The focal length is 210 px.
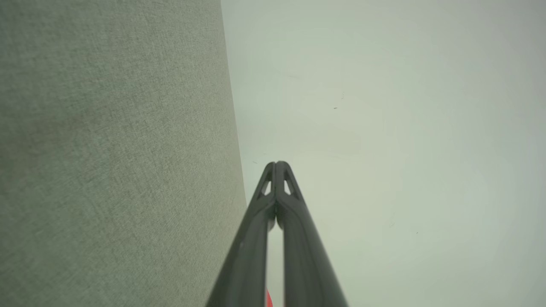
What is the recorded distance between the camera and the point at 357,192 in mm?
595

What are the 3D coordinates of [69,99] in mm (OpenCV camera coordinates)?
(-137, -43, 131)

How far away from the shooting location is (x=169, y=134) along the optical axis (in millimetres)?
238

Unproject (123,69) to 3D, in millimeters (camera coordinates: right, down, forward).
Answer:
(-132, -83, 175)

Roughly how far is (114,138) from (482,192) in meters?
0.819

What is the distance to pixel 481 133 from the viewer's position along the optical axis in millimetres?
488

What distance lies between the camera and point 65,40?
0.127 metres

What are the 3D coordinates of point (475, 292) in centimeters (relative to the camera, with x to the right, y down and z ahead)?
(71.2, 45.7, 68.3)

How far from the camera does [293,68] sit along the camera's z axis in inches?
19.86

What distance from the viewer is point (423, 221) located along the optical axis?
609 millimetres

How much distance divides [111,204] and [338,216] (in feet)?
1.927

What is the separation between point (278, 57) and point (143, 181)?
1.429 feet

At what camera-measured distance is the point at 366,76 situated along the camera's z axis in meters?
0.478

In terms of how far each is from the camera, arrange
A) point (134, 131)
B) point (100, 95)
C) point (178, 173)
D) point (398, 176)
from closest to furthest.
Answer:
point (100, 95)
point (134, 131)
point (178, 173)
point (398, 176)

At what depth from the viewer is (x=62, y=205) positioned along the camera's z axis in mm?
128

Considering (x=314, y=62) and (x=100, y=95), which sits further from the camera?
(x=314, y=62)

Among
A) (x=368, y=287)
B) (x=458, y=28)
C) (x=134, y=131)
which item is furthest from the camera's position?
(x=368, y=287)

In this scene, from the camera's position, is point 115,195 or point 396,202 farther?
point 396,202

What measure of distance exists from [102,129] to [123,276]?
0.126 metres

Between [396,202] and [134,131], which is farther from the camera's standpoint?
[396,202]

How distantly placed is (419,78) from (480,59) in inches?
5.05

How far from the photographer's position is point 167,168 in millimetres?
234

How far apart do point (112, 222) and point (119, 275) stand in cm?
4.7
